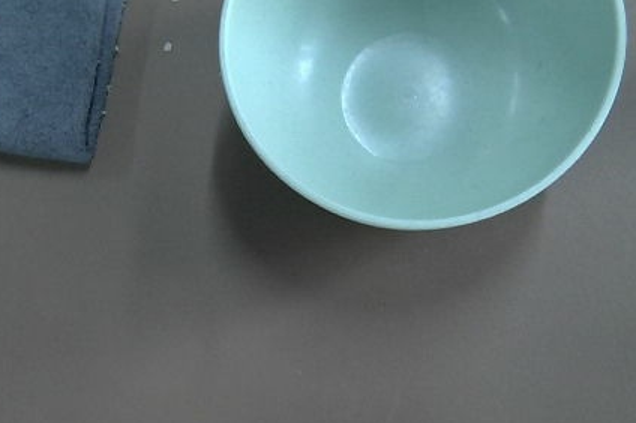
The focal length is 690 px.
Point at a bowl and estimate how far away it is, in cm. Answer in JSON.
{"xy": [417, 83], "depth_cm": 28.4}
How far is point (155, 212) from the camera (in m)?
0.29
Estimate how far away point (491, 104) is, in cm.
27.7
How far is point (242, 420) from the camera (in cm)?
28.1
